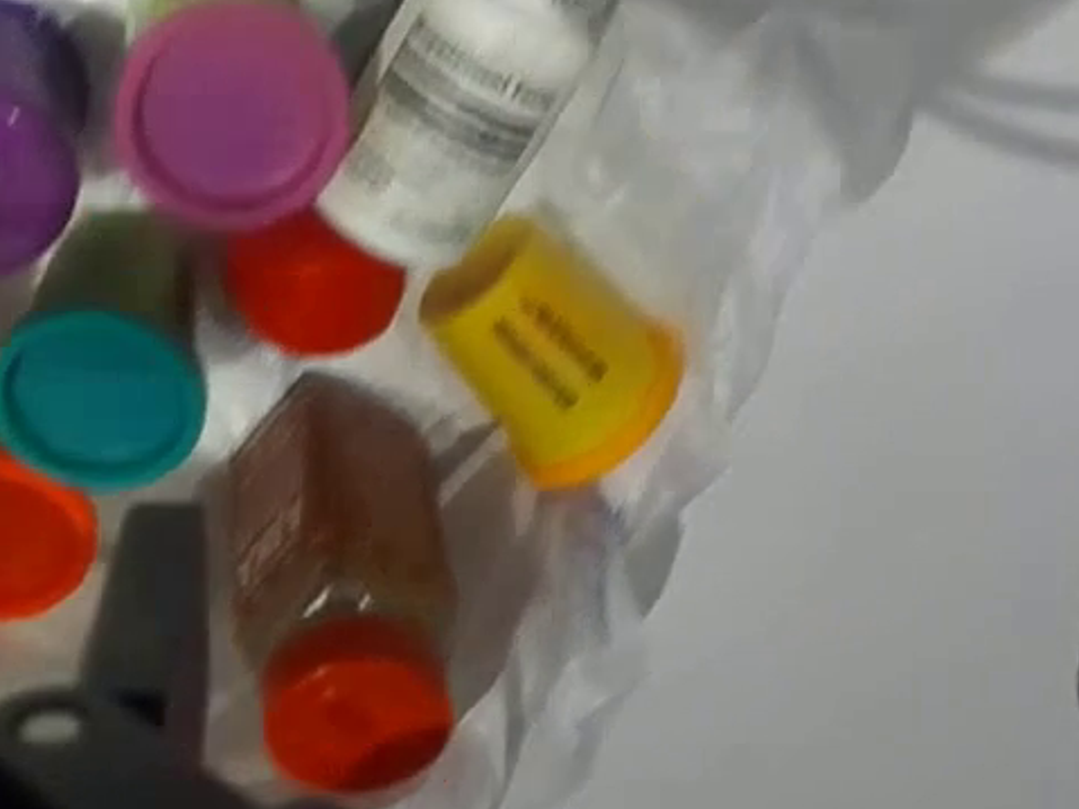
Input: Jaw opening for the red lid?
[A] 8.5 centimetres
[B] 33.0 centimetres
[C] 4.3 centimetres
[D] 16.8 centimetres
Output: [C]
Input: What's the range from the camera to the red lid?
[A] 39.4 centimetres
[B] 60.5 centimetres
Output: [A]
Input: Can you tell how far the white bottle is from the camera?
[A] 3.5 centimetres
[B] 7.6 centimetres
[C] 16.6 centimetres
[D] 36.2 centimetres
Output: [D]
